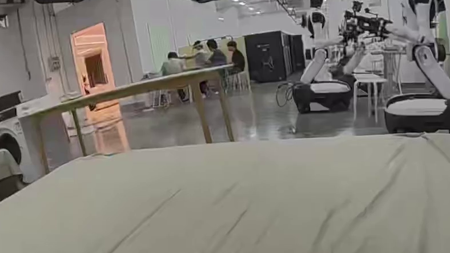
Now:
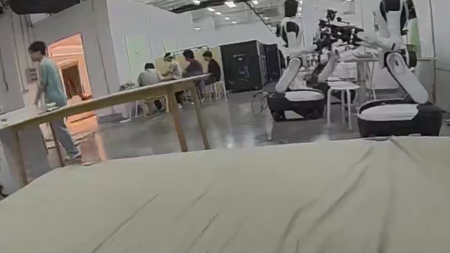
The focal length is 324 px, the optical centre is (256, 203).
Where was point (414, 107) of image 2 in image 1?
[442, 102]
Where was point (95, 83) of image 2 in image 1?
[118, 72]
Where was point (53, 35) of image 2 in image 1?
[75, 24]
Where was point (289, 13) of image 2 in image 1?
[314, 4]
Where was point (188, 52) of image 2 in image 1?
[211, 42]
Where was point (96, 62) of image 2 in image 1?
[119, 51]
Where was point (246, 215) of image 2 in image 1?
[277, 213]
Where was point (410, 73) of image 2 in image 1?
[438, 67]
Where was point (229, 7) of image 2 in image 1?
out of view
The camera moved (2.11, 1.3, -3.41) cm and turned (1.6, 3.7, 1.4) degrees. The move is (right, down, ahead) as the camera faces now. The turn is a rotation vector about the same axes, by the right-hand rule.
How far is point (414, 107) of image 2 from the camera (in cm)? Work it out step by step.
Match in image 1: (442, 102)
Lens distortion: too large to triangulate
Depth by eye ≈ 233.8 cm
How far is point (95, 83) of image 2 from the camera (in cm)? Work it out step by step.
Match in image 1: (118, 72)
Lens distortion: too large to triangulate
Depth by eye ≈ 666.3 cm
